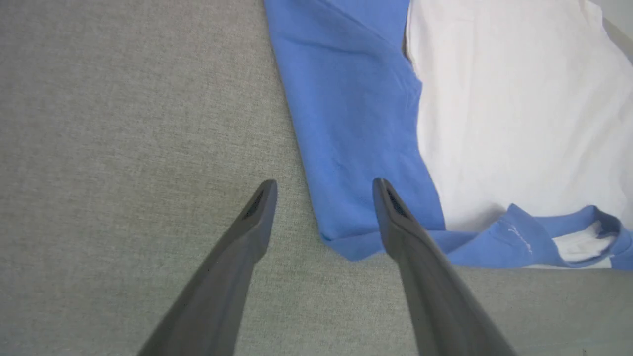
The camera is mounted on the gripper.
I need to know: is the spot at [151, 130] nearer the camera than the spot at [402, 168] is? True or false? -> true
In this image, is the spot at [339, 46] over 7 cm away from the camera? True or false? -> true
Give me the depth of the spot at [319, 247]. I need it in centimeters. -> Somewhere near 16.2 cm.
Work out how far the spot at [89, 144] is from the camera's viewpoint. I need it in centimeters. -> It's about 13.3 cm away.
